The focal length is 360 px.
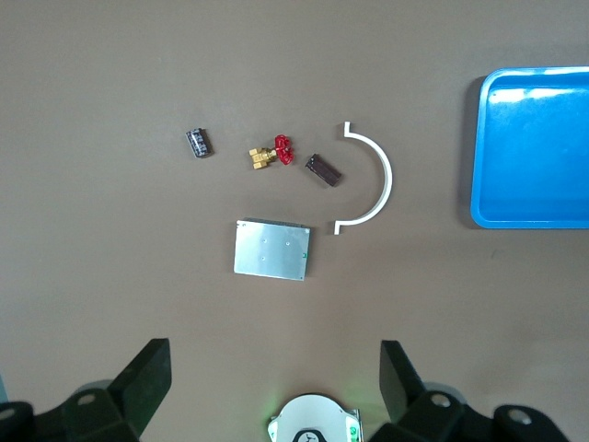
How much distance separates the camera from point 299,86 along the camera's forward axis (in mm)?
619

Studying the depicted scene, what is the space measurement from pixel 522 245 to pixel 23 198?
95.2cm

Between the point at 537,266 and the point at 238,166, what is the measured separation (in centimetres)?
58.5

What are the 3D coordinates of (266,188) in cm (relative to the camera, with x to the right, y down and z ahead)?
(-5.7, -6.7, 65.8)

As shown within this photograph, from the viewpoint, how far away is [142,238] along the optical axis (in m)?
0.690

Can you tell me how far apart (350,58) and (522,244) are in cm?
45.9

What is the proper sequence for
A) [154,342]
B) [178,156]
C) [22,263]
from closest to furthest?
[154,342] < [178,156] < [22,263]

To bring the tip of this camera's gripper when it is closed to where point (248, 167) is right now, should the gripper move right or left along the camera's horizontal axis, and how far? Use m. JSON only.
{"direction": "left", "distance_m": 0.080}

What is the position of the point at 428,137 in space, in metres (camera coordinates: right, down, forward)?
(0.230, -0.153, 0.625)

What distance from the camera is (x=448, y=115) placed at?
616 mm

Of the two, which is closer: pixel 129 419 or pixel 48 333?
pixel 129 419

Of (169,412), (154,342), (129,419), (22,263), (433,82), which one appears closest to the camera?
(129,419)

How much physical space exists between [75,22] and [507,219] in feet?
2.732

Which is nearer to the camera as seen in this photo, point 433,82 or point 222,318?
point 433,82

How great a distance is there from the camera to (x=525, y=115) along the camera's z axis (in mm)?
608

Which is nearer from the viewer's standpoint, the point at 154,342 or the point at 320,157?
the point at 154,342

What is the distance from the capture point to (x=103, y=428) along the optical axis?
0.086 meters

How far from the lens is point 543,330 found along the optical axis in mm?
684

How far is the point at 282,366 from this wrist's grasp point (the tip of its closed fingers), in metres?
0.608

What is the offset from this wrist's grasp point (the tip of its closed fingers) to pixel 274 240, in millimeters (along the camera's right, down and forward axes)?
(-30, -34, 474)

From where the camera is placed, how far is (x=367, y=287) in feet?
2.250

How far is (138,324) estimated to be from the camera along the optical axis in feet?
2.384

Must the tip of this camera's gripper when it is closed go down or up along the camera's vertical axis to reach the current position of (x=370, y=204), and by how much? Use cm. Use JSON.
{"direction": "up", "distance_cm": 9.9}

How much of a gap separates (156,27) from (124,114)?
0.531ft

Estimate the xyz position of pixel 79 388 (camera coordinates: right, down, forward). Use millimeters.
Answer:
(-471, 353, 764)

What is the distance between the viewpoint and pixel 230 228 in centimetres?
67.7
